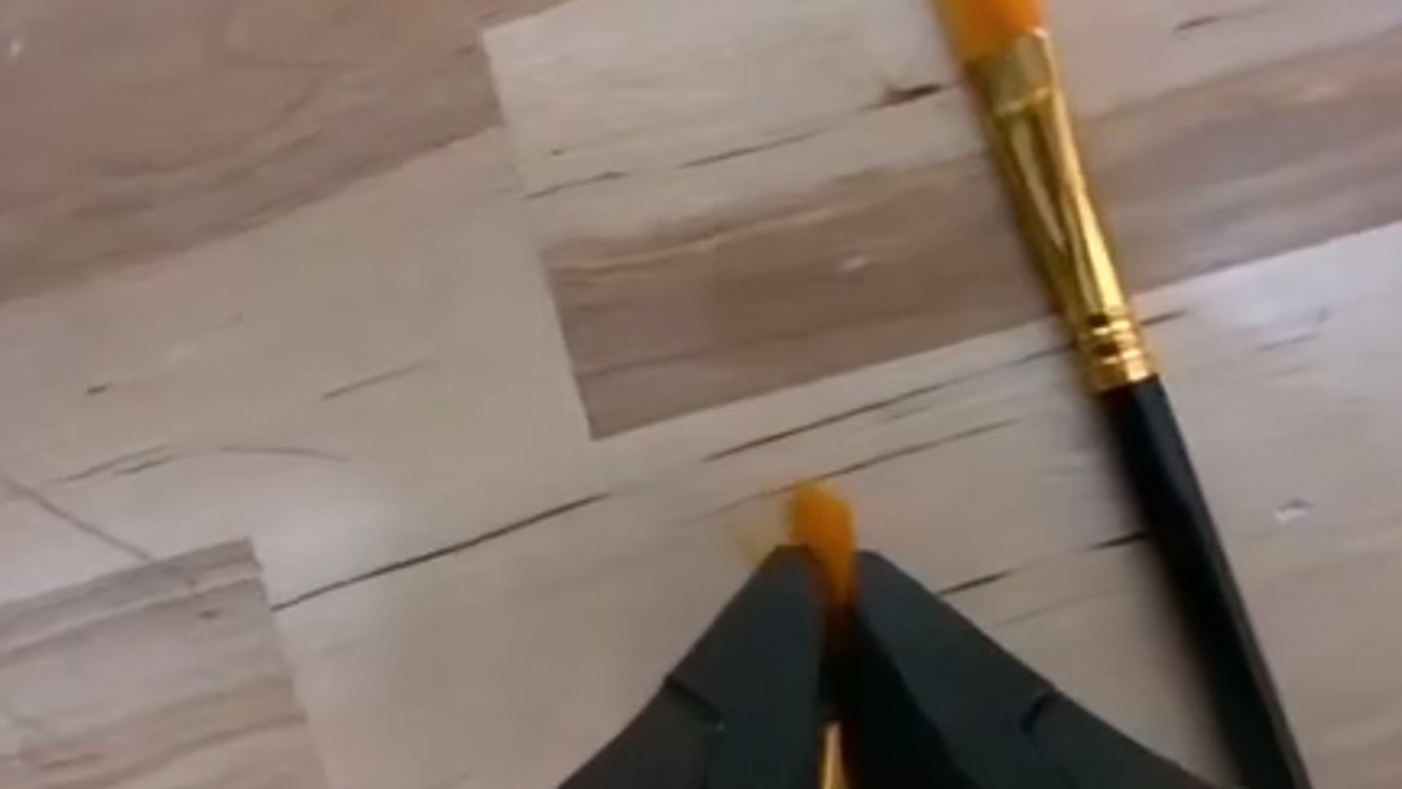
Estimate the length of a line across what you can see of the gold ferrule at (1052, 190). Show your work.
Real size ≈ 3.2 cm
Edges: (1006, 47), (1114, 384)
Size in the image = √((1114 − 1006)² + (384 − 47)²) = 354 px
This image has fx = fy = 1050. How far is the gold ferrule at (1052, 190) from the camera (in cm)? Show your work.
Distance = focal length × real size ÷ size in the image = 1050 × 3.2 ÷ 354 = 9.5 cm
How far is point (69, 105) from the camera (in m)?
0.104
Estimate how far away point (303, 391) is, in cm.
10.5
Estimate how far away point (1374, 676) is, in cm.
9.8
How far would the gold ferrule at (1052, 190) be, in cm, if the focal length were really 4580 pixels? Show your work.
Distance = focal length × real size ÷ size in the image = 4580 × 3.2 ÷ 354 = 41.4 cm
